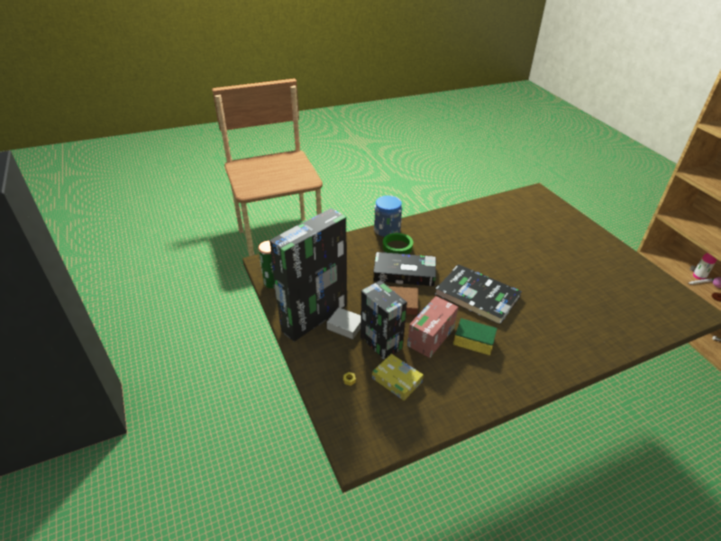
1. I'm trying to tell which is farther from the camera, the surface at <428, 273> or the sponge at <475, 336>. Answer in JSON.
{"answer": "surface at <428, 273>"}
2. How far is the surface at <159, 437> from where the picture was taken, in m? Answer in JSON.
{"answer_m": 1.95}
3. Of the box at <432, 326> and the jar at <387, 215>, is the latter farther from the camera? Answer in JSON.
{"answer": true}
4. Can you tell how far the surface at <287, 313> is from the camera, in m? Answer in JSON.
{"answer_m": 1.22}
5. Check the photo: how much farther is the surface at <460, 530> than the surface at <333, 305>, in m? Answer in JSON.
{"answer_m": 0.37}
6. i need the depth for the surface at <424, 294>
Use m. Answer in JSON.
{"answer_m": 1.41}
